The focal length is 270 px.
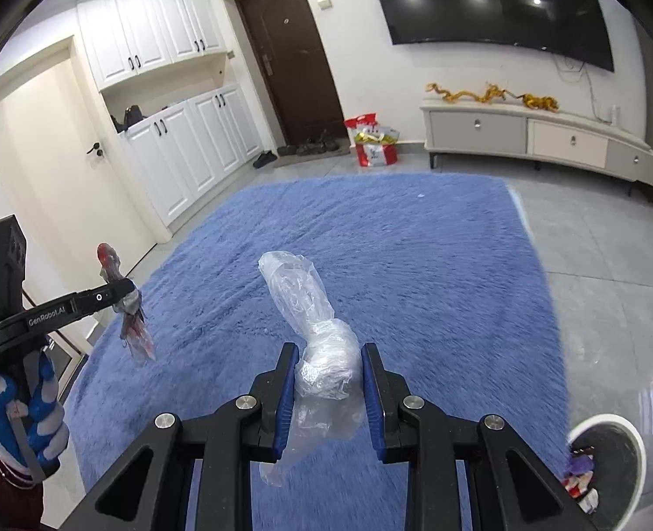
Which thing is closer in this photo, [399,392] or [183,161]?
[399,392]

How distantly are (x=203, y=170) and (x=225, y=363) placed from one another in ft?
7.453

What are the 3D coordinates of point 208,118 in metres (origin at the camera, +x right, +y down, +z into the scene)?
(-1.054, -1.340, 2.004)

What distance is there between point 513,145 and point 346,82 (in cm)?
118.6

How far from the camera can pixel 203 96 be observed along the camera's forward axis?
1896 mm

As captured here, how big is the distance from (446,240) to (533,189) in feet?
4.443

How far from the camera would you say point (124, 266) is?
161.9cm

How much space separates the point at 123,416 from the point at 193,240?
0.354 metres

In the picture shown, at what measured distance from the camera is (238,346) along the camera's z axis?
0.253m

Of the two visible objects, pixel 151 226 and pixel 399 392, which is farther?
pixel 151 226

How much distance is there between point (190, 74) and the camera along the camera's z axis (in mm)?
1902

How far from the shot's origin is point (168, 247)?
1768mm

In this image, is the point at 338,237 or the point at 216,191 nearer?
the point at 338,237

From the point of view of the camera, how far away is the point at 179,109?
5.617ft

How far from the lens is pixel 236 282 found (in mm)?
333

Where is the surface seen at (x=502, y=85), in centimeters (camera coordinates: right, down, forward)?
(109.3, -116.2, 113.8)

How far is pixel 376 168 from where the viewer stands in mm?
1727

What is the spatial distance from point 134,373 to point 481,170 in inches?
69.87

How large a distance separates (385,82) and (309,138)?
1.147 m

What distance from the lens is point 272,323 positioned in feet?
0.866

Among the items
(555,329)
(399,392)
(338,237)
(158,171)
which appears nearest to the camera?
(399,392)

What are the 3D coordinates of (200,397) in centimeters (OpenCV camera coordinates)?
(-12.2, 12.4, 21.5)

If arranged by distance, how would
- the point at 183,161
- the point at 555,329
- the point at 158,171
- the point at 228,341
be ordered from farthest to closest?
the point at 183,161, the point at 158,171, the point at 228,341, the point at 555,329
